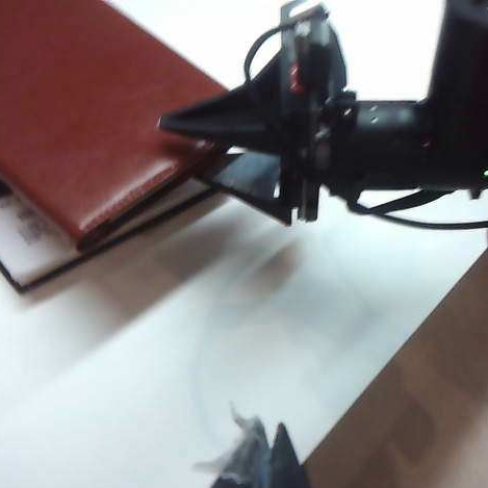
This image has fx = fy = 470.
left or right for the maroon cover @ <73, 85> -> Left, judging by the image.
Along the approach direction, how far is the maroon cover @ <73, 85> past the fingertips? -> Around 26.0 centimetres forward.
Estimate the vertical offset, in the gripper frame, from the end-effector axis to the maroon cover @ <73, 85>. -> Move 2.3 centimetres up.
